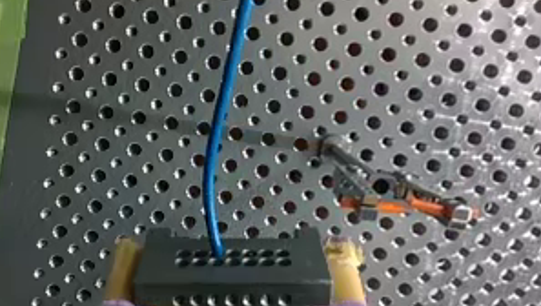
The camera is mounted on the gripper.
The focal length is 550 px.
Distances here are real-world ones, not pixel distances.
**Question:** Tell me the distance between point x=230, y=210 and point x=306, y=201.
**Answer:** 4.8 centimeters.

**Question:** distance from camera to point x=42, y=93?
**Answer:** 32.5 centimeters.

**Question:** In three-dimensional space, how far apart are point x=430, y=208 and point x=326, y=190?
**Answer:** 16.3 centimeters.

